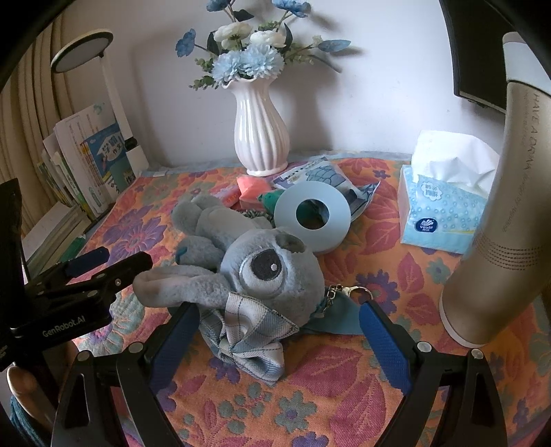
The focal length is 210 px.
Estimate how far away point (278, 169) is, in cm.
33.9
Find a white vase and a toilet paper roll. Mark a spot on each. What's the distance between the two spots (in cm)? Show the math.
White vase: pixel (261, 137), depth ≈ 29.0 cm
Toilet paper roll: pixel (322, 241), depth ≈ 17.2 cm
Offset across the image ≈ 17.0 cm
Depth offset = 29.0 - 17.2 = 11.8 cm
Distance = √(offset across the image² + depth offset²) = √(17.0² + 11.8²) = 20.7 cm
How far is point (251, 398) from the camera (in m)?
0.110
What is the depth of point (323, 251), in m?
0.170
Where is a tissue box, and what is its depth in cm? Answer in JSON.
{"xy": [440, 216], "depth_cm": 14.1}
